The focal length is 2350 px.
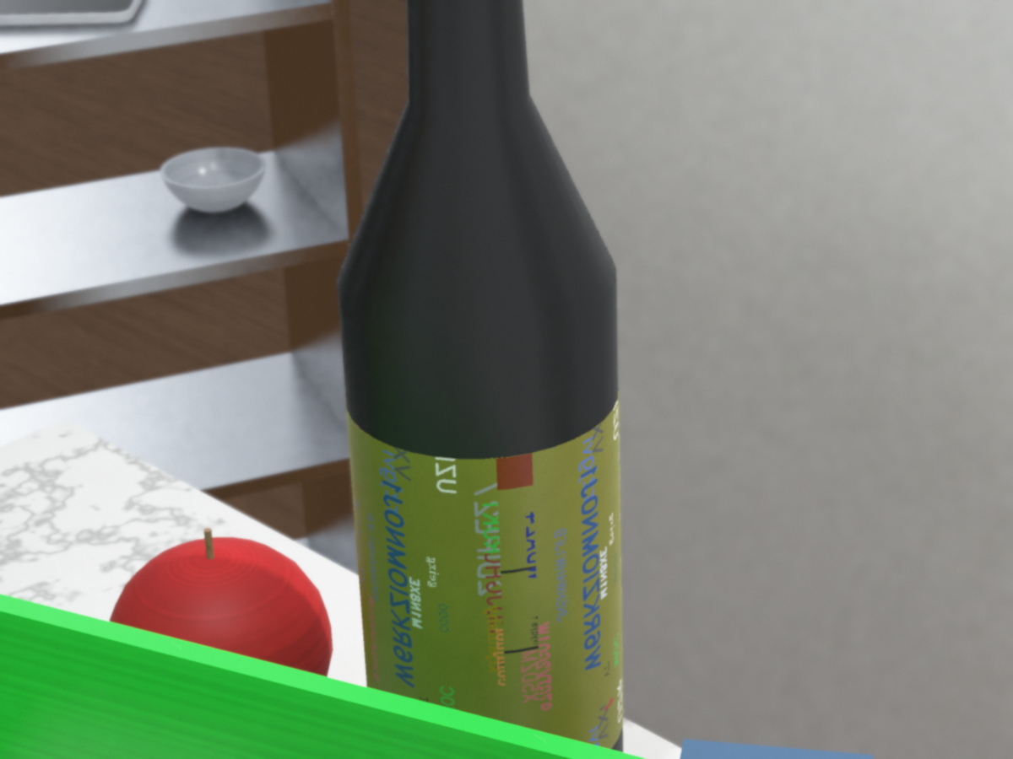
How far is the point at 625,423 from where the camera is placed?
108.1 cm

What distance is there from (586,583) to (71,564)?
0.930 ft

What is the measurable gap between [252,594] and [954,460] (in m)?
0.338

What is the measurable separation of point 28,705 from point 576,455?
16.0cm

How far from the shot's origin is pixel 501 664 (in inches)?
25.61

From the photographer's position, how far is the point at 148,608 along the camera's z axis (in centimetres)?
73.0

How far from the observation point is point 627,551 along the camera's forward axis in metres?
1.113

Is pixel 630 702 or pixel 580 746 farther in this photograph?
pixel 630 702

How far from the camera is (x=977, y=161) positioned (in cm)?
88.4

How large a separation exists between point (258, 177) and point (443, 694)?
115.5cm

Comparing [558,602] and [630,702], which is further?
[630,702]

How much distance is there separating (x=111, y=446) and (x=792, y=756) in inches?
15.09

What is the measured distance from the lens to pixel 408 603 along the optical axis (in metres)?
0.649

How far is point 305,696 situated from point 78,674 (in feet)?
0.230

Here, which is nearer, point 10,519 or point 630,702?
point 10,519

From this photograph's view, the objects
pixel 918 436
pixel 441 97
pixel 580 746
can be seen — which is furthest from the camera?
pixel 918 436

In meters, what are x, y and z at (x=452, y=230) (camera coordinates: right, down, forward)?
(-0.014, -0.038, 0.603)

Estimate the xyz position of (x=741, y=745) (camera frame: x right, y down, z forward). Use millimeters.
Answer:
(67, 104, 666)

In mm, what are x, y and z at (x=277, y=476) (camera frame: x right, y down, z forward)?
(-175, 74, 1794)

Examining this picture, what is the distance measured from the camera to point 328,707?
1.892ft

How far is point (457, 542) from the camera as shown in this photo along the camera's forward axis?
63.3 cm

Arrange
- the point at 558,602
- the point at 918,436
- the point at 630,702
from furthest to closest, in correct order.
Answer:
the point at 630,702 > the point at 918,436 > the point at 558,602

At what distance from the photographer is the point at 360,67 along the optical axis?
3722mm
